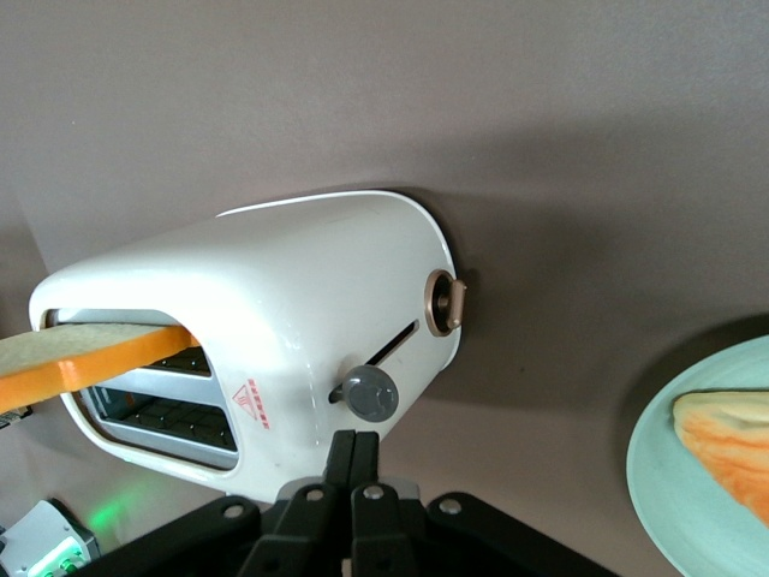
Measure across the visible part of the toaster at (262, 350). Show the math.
True size ≈ 26.1 cm
Endpoints: (70, 416), (463, 283)
Size in the image = sqrt((463 - 70)^2 + (416 - 283)^2) = 415 px
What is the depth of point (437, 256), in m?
0.281
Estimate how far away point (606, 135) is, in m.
0.242
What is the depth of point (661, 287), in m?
0.254
